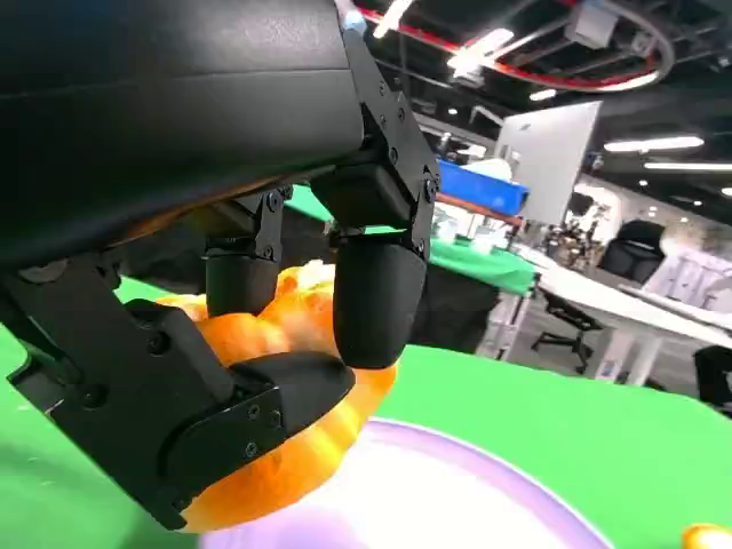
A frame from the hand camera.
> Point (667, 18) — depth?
Approximately 3.88 m.
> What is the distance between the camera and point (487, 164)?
About 1.11 m.
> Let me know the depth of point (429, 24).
Around 5.40 m.
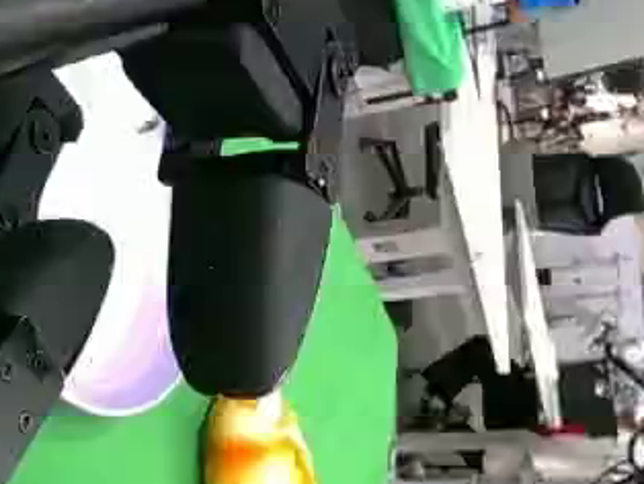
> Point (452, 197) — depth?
Approximately 1.33 m.
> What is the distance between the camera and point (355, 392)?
About 0.76 m.
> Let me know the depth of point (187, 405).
Around 0.45 m.
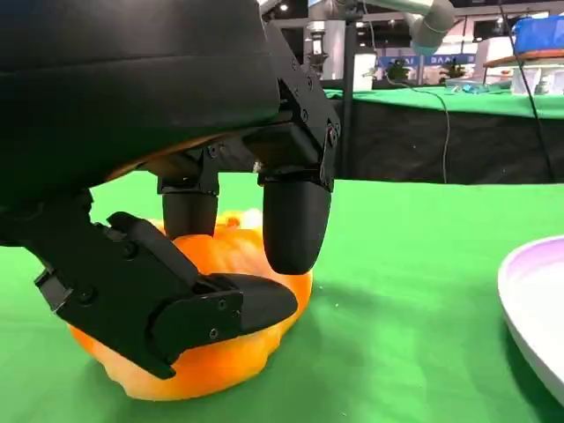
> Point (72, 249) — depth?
Approximately 0.07 m.
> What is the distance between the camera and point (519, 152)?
About 0.77 m.
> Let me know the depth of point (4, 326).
Around 0.18 m.
